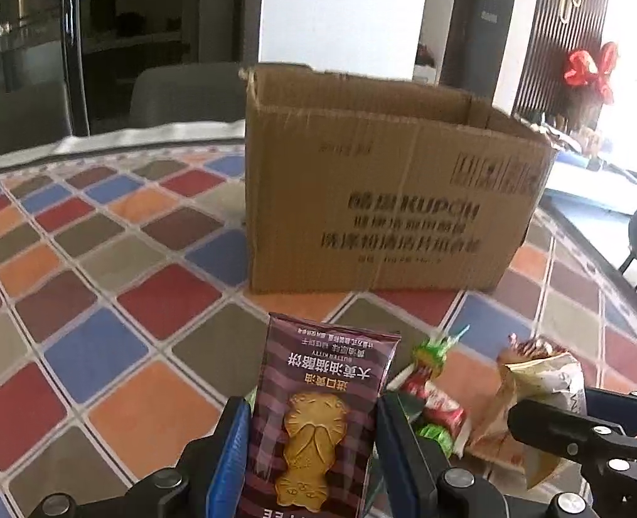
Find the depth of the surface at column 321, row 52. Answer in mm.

1290

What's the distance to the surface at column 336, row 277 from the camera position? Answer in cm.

30.2

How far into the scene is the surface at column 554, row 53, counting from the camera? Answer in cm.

199.7

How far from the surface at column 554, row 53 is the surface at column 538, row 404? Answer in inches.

111.4

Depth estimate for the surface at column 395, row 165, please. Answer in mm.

246

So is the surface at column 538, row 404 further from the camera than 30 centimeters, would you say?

no

